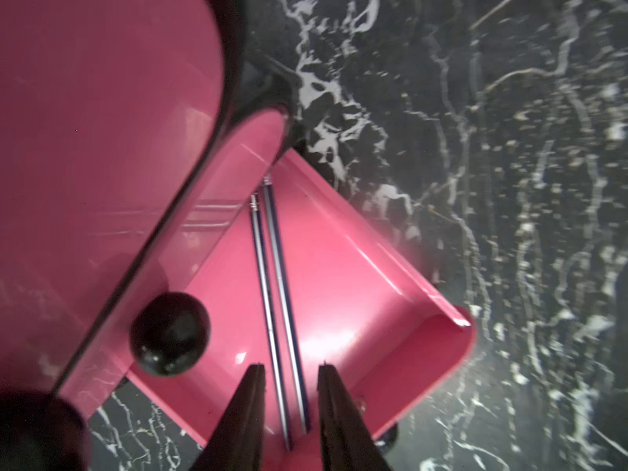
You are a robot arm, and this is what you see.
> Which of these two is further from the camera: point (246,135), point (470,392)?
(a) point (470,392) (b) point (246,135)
a
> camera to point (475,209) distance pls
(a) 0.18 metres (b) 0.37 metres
a
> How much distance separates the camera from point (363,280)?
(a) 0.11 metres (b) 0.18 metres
b
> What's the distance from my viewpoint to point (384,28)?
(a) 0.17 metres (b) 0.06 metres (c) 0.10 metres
a
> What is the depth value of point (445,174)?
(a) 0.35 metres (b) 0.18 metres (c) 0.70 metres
b
